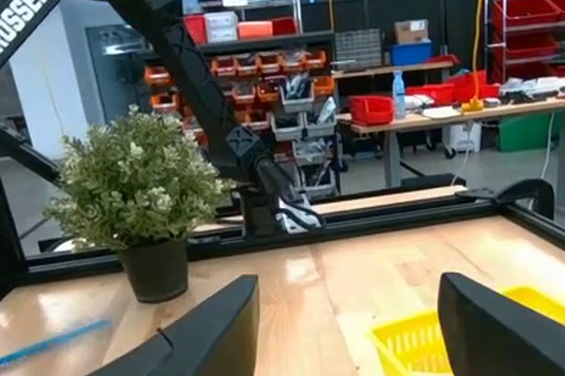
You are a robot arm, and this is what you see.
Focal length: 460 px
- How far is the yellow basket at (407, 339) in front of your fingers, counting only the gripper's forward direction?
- Along where the gripper points, the separation between its tips and the yellow basket is 20.7 cm.
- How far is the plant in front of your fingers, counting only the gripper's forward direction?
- Along where the gripper points, the separation between its tips and the plant is 37.3 cm.
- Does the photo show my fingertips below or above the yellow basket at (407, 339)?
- The fingertips appear above the yellow basket at (407, 339) in the photo.
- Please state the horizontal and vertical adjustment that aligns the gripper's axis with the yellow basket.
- To face the yellow basket head-on, the hand should translate 7.1 cm to the right and 16.4 cm down.
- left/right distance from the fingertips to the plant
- The TCP must translate sideways to align with the plant, by 18.5 cm to the left.
